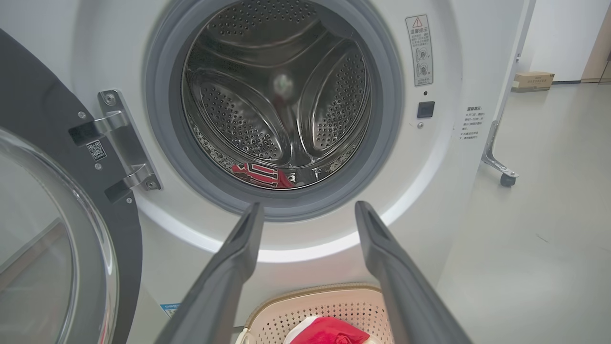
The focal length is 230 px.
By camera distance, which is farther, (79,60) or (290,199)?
(290,199)

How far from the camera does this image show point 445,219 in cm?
40.4

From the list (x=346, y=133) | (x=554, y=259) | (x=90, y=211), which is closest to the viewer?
(x=90, y=211)

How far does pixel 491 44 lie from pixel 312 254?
1.299 ft

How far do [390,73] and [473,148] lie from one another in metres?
0.166

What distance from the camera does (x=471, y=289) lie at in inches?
24.85

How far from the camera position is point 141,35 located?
25.4 cm

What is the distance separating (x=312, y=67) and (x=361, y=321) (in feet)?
1.577

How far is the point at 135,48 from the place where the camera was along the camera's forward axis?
0.854ft

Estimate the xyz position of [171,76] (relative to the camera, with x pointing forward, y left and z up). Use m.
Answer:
(0.290, 0.170, 0.135)

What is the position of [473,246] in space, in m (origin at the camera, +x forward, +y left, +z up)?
(0.770, -0.569, -0.217)

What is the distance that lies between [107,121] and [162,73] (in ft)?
0.291

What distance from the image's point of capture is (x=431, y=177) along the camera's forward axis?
35.3 cm

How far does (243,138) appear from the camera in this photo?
0.407 m

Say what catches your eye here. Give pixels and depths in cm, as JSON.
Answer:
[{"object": "white washing machine", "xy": [444, 200], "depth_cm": 38.0}, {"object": "cream basket", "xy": [310, 299], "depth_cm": 47.3}]

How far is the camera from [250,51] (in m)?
0.329

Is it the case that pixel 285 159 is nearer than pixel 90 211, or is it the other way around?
pixel 90 211

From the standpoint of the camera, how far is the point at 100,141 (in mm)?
264
